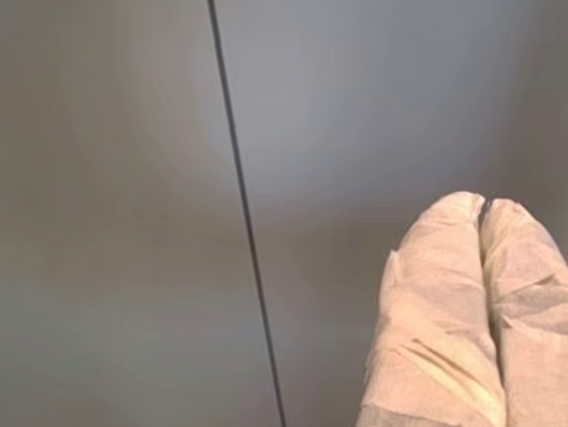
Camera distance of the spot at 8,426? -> 0.933 meters
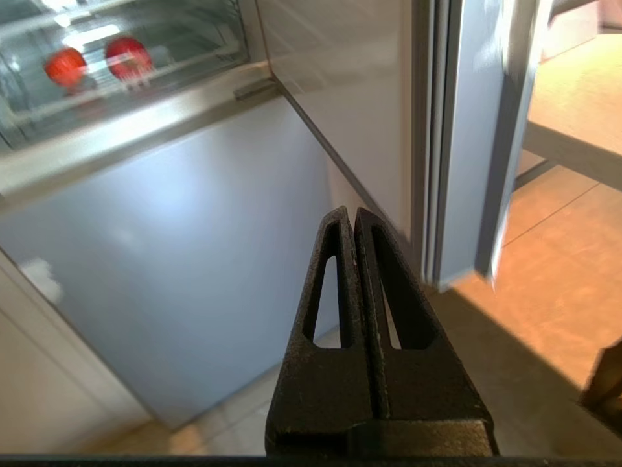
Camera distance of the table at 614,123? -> 0.474 meters
